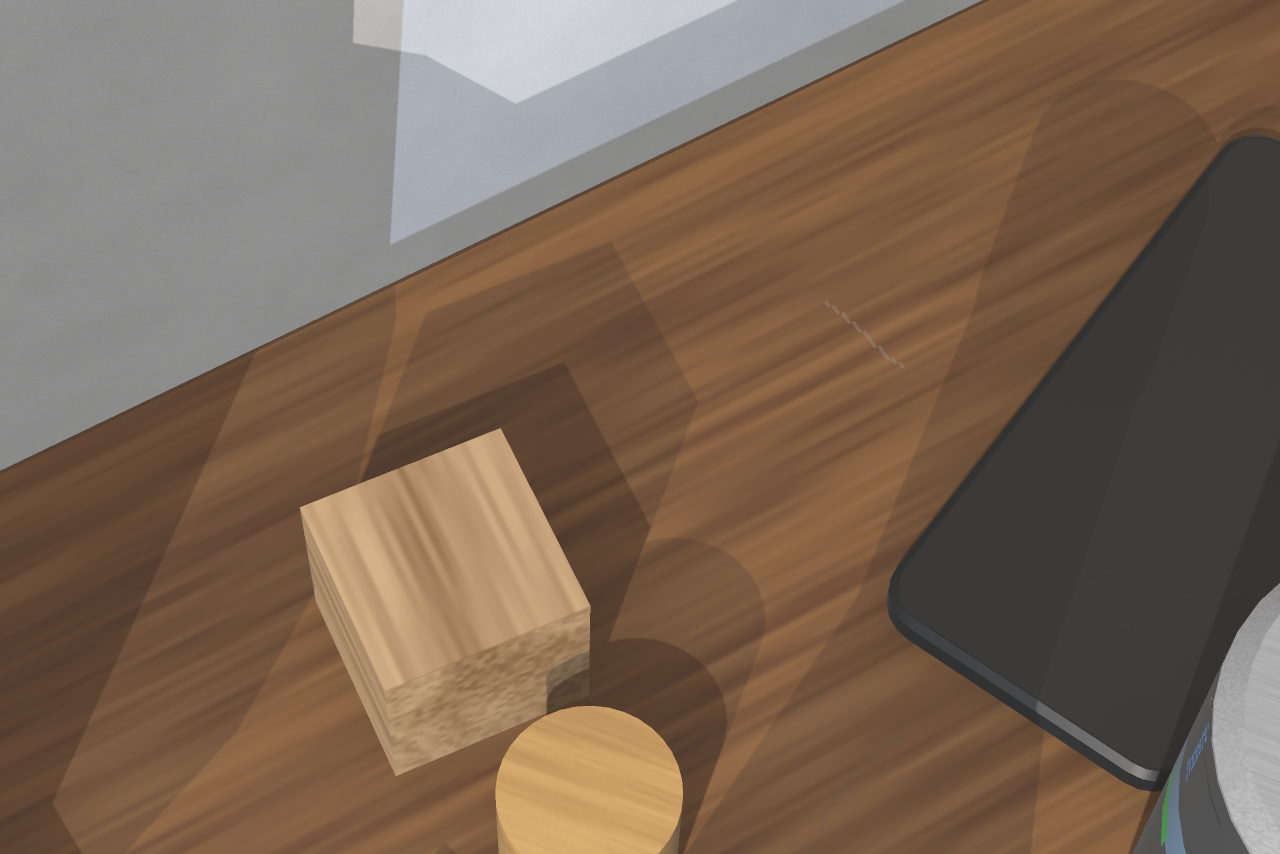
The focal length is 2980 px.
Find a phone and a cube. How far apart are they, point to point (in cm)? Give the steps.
Phone: at (1127, 495), depth ≈ 58.8 cm
Cube: at (449, 600), depth ≈ 53.8 cm
Difference in the image plane ≈ 13.2 cm
Depth difference = 58.8 - 53.8 = 5.0 cm
Distance = sqrt(difference in the image plane^2 + depth difference^2) = sqrt(13.2^2 + 5.0^2) = 14.1 cm
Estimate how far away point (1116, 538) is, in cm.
58.3
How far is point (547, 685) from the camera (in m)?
0.56
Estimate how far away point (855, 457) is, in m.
0.60
